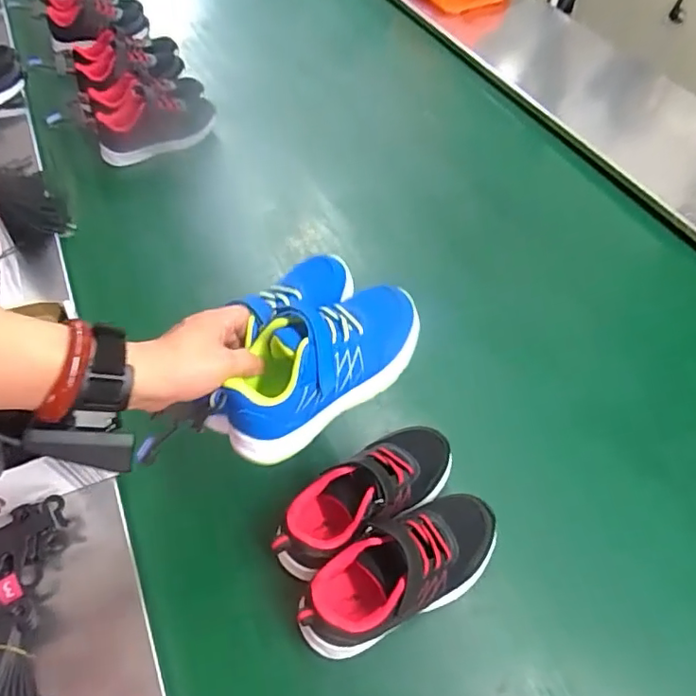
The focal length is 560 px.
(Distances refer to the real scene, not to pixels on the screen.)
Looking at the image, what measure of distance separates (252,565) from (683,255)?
680mm

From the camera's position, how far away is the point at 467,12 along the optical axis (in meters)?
1.228

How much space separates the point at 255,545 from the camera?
51.9 centimetres

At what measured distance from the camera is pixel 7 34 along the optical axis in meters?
1.323

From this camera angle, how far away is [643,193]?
837mm

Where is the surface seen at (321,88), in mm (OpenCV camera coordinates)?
(-56, -497, 1128)

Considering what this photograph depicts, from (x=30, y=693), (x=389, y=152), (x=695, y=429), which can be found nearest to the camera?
(x=30, y=693)

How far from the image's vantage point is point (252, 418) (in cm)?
42.3

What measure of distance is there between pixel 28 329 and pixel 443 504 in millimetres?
375

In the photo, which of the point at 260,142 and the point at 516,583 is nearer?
the point at 516,583

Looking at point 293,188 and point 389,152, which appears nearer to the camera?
point 293,188

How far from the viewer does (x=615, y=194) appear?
0.845m

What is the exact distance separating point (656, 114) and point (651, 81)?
0.319 feet

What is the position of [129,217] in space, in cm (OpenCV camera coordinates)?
(-34.4, -20.1, 86.6)

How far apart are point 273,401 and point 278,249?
407 millimetres

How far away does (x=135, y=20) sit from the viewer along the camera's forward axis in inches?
47.61

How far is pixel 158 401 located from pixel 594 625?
46.3cm

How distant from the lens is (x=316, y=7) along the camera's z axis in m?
1.357

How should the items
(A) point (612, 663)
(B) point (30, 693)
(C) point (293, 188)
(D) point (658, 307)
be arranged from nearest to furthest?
(B) point (30, 693)
(A) point (612, 663)
(D) point (658, 307)
(C) point (293, 188)

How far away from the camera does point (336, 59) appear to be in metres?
1.158

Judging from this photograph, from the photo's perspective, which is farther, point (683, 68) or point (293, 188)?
point (683, 68)

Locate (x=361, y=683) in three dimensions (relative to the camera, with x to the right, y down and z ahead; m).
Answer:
(0.011, 0.284, 0.448)

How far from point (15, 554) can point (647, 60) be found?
2081mm
